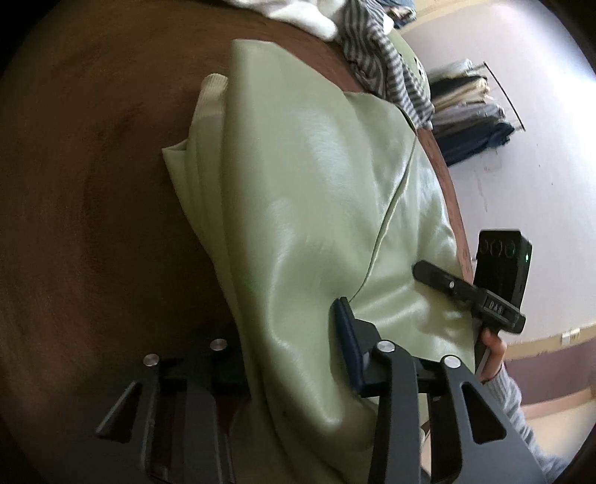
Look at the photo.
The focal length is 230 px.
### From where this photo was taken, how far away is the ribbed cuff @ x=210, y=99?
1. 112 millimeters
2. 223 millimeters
1

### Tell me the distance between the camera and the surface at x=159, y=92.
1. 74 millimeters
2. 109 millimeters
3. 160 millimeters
2

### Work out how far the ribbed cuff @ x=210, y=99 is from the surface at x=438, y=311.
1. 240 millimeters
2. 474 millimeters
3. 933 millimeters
1

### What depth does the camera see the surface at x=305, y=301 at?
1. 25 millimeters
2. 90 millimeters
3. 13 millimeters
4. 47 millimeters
2

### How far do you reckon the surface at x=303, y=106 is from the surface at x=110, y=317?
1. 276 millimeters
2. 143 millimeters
2

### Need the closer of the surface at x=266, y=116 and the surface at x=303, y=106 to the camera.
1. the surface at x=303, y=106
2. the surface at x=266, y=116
2

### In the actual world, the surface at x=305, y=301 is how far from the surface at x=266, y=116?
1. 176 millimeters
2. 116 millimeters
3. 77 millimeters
3

